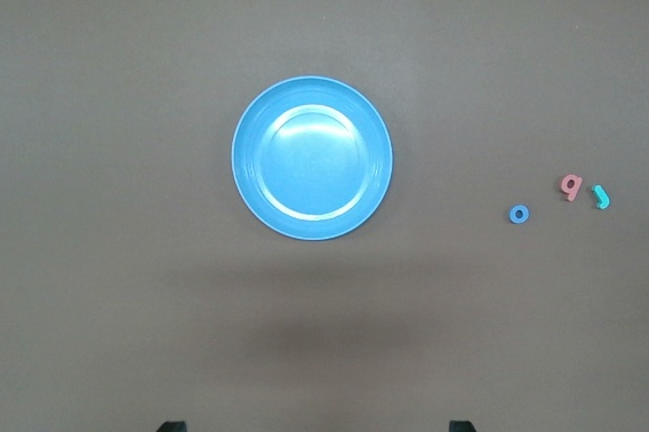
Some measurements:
The real width of the blue plate is roughly 19.7 cm.
The blue plate sits 55.7 cm from the camera.
